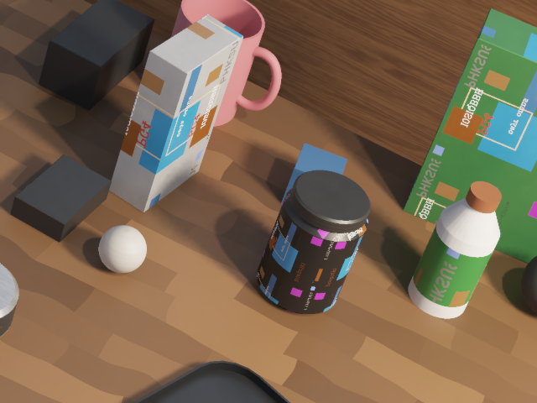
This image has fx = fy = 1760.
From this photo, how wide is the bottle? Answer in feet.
0.2 feet
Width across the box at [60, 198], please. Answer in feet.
0.2 feet
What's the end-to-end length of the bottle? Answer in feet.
0.5 feet
